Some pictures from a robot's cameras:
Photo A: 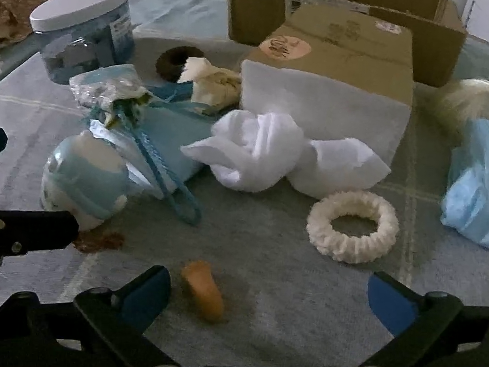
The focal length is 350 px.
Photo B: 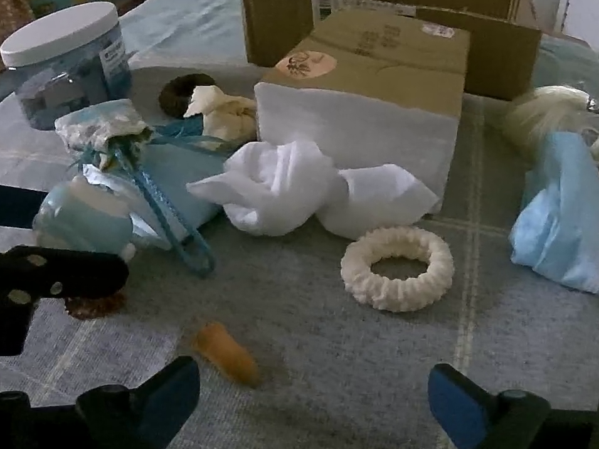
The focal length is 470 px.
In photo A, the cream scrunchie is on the right.
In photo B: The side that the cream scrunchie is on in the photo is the right.
